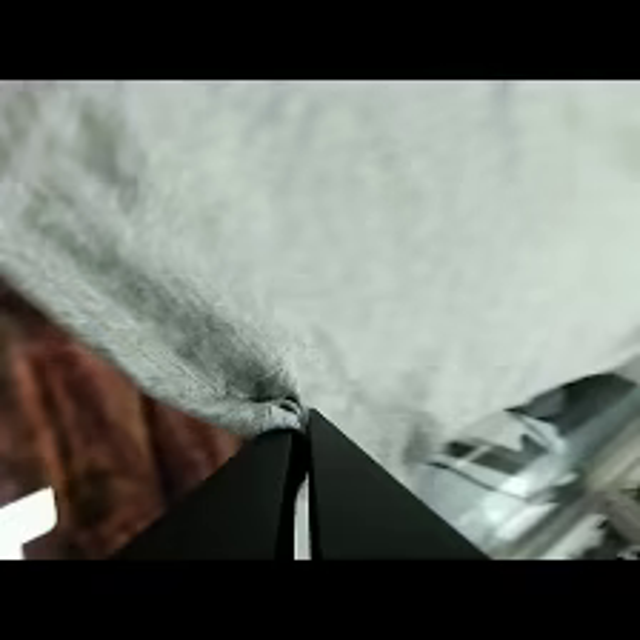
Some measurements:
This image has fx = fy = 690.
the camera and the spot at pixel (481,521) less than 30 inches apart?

yes

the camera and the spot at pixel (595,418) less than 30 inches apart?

yes

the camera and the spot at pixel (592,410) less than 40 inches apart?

yes

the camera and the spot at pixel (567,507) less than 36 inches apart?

yes

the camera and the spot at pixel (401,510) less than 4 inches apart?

no

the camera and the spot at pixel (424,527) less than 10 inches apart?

yes

